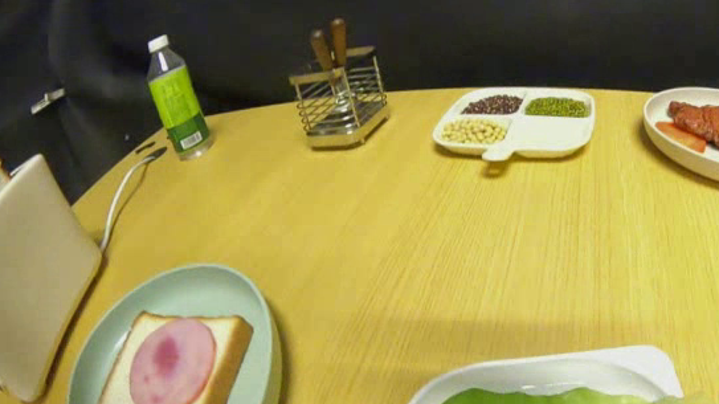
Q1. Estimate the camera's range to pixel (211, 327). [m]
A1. Depth: 0.264 m.

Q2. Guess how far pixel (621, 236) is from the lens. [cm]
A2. It's 24.9 cm away.

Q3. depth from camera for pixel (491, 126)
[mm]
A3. About 411 mm.

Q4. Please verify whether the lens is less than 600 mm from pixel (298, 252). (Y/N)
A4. Y

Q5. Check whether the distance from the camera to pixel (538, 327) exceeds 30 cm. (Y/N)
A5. N

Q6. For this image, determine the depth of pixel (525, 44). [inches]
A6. I'd say 21.6 in.

